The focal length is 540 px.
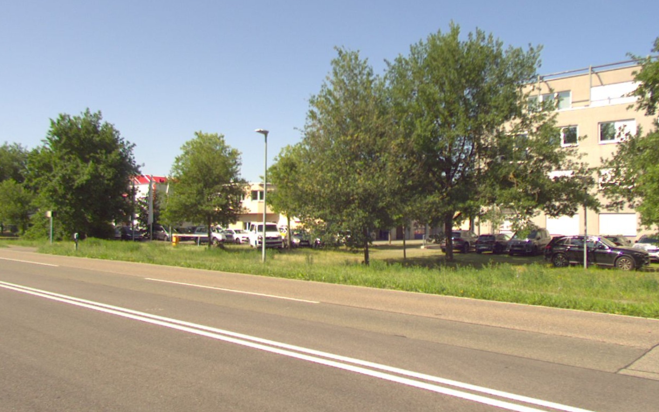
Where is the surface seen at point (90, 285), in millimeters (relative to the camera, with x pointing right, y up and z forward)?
(-5574, -1788, 12627)

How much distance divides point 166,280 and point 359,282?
5.10 m

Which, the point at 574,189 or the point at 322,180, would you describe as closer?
the point at 322,180

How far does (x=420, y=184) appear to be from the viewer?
25.7 m

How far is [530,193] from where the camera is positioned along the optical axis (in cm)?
2712

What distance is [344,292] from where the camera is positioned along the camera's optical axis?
39.7ft

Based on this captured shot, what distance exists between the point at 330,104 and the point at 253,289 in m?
13.2

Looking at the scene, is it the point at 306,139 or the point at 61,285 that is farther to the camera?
the point at 306,139

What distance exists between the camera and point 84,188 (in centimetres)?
4344

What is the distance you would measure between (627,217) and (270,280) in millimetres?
31696

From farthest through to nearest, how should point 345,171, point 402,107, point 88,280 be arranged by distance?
point 402,107, point 345,171, point 88,280

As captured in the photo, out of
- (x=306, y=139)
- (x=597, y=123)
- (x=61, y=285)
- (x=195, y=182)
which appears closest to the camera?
(x=61, y=285)

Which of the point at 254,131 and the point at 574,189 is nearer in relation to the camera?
the point at 254,131

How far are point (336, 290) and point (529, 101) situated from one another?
18593mm

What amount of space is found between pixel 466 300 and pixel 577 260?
58.6 ft

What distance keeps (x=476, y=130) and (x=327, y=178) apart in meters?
9.53

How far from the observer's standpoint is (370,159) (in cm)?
2466

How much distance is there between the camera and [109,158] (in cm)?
4348

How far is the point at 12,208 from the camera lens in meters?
52.5

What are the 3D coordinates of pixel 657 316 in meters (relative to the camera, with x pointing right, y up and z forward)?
(5.64, -1.85, 9.19)

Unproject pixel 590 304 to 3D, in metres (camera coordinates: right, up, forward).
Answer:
(4.90, -1.79, 10.03)

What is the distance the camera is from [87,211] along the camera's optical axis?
43.6 m

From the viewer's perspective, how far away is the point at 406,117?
1164 inches
